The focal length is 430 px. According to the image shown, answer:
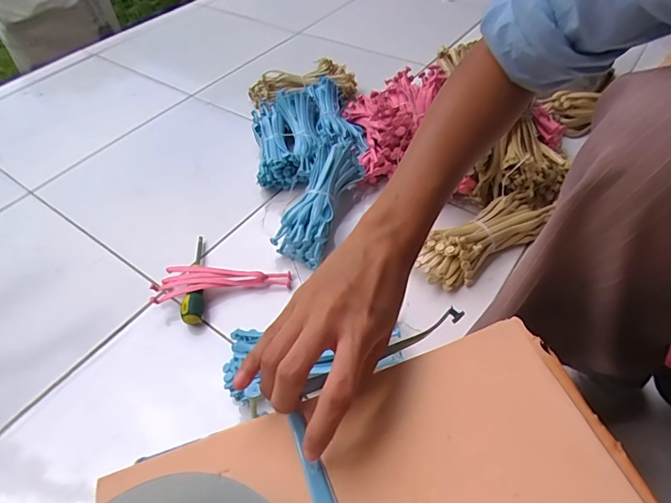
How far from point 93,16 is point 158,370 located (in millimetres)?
1159

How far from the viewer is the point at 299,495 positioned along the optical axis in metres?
0.236

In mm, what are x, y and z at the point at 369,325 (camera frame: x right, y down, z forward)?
(20, 43, 250)

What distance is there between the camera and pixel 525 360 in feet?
0.888

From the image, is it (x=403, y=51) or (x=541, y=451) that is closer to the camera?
(x=541, y=451)

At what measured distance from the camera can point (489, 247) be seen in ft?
2.015

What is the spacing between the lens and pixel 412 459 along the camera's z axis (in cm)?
24.4

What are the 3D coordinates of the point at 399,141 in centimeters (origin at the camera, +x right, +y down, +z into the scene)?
(10.4, -17.9, 69.5)

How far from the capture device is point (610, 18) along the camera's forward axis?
24.7cm

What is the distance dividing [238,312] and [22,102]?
789 millimetres

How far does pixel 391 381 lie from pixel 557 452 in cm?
9.9

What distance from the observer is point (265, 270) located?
656mm

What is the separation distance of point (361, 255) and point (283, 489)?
143 millimetres

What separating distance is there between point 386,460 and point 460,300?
382mm

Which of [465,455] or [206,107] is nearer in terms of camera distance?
[465,455]

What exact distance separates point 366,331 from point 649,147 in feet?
0.564

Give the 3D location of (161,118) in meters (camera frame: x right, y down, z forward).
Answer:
(-0.367, -0.279, 0.898)

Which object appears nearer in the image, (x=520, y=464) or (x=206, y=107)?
(x=520, y=464)

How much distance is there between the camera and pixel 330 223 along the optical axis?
63.3 cm

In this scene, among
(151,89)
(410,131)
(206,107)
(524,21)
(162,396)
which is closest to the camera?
(524,21)

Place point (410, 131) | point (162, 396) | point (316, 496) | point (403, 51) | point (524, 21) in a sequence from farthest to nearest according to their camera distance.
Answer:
point (403, 51) > point (410, 131) > point (162, 396) > point (524, 21) > point (316, 496)

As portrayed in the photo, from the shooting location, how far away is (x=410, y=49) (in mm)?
1520

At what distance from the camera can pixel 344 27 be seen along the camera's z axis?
48.65 inches
